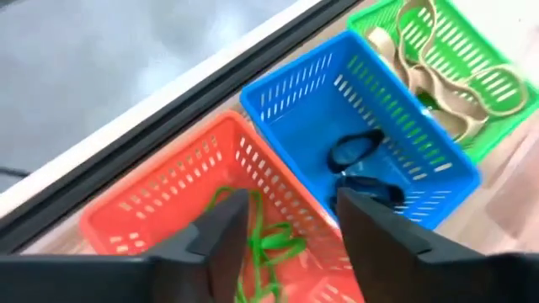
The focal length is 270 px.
(1) Comparing the blue basket at pixel <332, 96> with the green basket at pixel <463, 54>, which one lies farther from the fingertips of the gripper?
(A) the blue basket
(B) the green basket
Solution: (B) the green basket
(2) To place the green basket at pixel <463, 54> at the orange plastic basket at pixel <156, 200>, which direction across the image would it travel, left or right?
(A) left
(B) right
Solution: (A) left
(3) Direction in the image for moving the blue basket at pixel <332, 96> to the orange plastic basket at pixel <156, 200>? Select up or down.
(A) down
(B) up
Solution: (A) down
